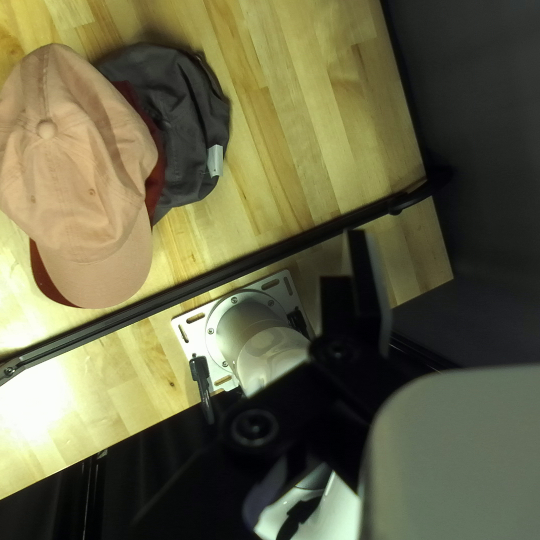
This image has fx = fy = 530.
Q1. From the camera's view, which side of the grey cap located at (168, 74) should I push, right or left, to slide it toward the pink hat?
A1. Right

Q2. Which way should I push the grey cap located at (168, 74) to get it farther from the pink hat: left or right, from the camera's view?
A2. Right

